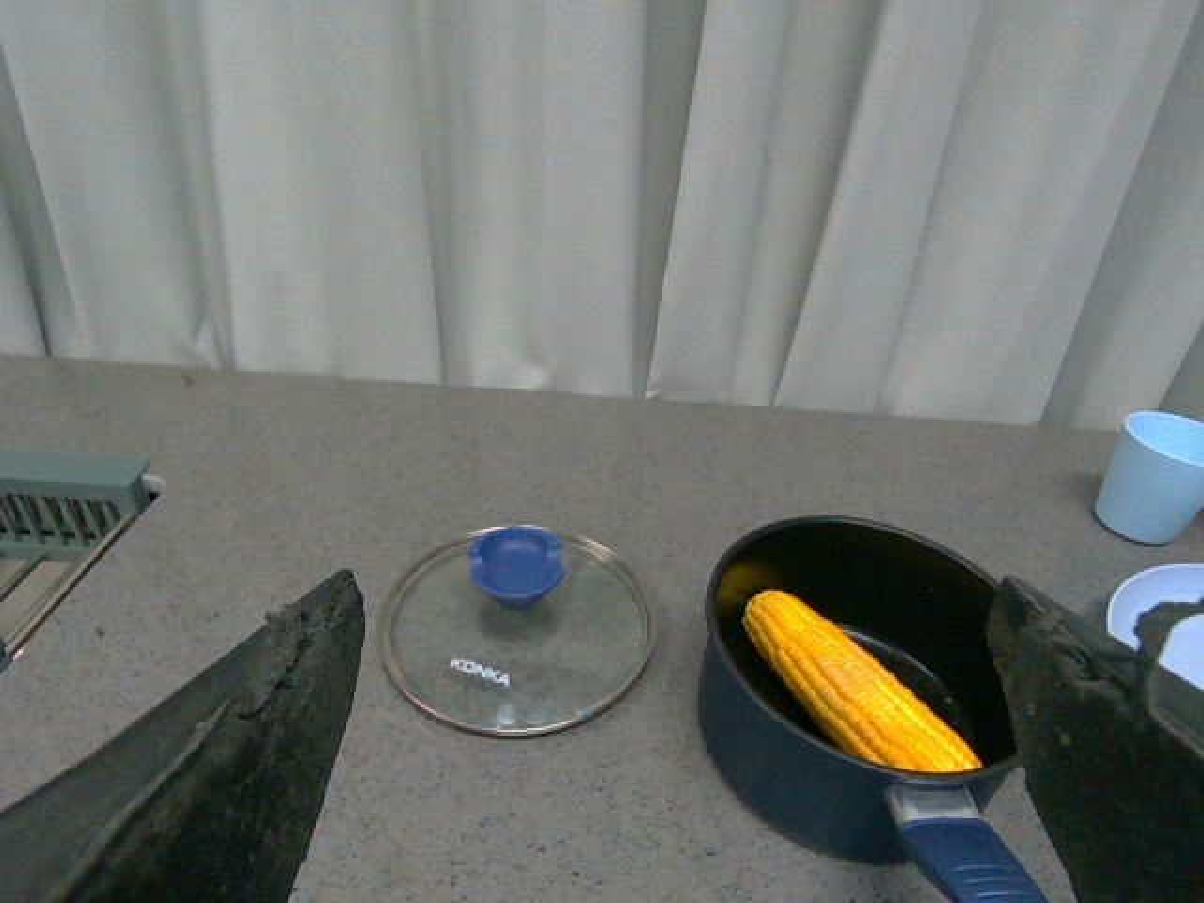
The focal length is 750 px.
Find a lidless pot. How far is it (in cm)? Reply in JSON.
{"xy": [913, 602], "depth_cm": 44.5}
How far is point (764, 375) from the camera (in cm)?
72.0
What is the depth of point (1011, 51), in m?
0.56
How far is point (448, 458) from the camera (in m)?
0.63
